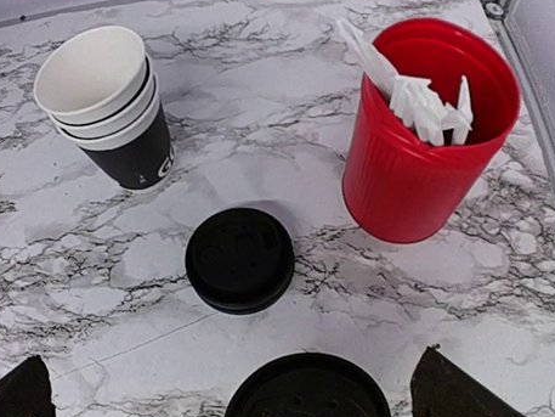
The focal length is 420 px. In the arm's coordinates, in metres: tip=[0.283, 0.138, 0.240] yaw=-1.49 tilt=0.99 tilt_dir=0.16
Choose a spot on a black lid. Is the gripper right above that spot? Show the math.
Black lid: pixel (309, 411)
Spot straight below the gripper: (261, 391)
Error right in the image: about 0.024 m
Error up in the image: about -0.012 m
Image right, in the arm's axes = (cos(yaw), sin(yaw)) = (cos(-1.49), sin(-1.49)) = (0.081, -0.997)
Image up, in the arm's axes = (-sin(yaw), cos(yaw)) = (0.997, 0.081)
Move = error right * image right + error up * image up = 0.024 * (0.081, -0.997) + (-0.012) * (0.997, 0.081) = (-0.010, -0.025) m
Target = tip + move = (0.283, 0.138) + (-0.010, -0.025) = (0.273, 0.113) m
Distance to move = sqrt((-0.010)^2 + (-0.025)^2) = 0.027 m
Lined up (within 0.02 m)? 0.027 >= 0.02, so no
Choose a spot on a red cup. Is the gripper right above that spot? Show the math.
Red cup: pixel (403, 184)
Spot straight below the gripper: (261, 391)
Error right in the image: about 0.097 m
Error up in the image: about 0.118 m
Image right, in the arm's axes = (cos(yaw), sin(yaw)) = (cos(-1.49), sin(-1.49)) = (0.081, -0.997)
Image up, in the arm's axes = (-sin(yaw), cos(yaw)) = (0.997, 0.081)
Move = error right * image right + error up * image up = 0.097 * (0.081, -0.997) + 0.118 * (0.997, 0.081) = (0.126, -0.087) m
Target = tip + move = (0.283, 0.138) + (0.126, -0.087) = (0.409, 0.051) m
Distance to move = sqrt(0.126^2 + (-0.087)^2) = 0.153 m
Lined up (within 0.02 m)? 0.153 >= 0.02, so no
